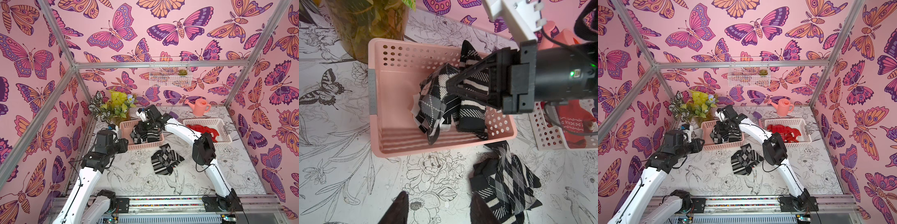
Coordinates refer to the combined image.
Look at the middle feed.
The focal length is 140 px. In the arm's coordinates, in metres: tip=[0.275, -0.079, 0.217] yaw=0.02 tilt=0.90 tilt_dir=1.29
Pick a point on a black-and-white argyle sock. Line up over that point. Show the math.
Black-and-white argyle sock: pixel (433, 107)
Spot straight below the gripper: (405, 186)
Gap right in the image ≈ 0.021 m
Gap up in the image ≈ 0.113 m
Image right, in the arm's axes = (cos(yaw), sin(yaw)) = (cos(0.02), sin(0.02)) = (1.000, 0.020)
Image up, in the arm's axes = (-sin(yaw), cos(yaw)) = (-0.020, 1.000)
Move = gap right · image right + gap up · image up = 0.021 · (1.000, 0.020) + 0.113 · (-0.020, 1.000) = (0.019, 0.113) m
Target = tip + move = (0.275, -0.079) + (0.019, 0.113) = (0.294, 0.034) m
Distance to move = √(0.019² + 0.113²) = 0.115 m
Lined up already (within 0.02 m)? 0.115 ≥ 0.02, so no
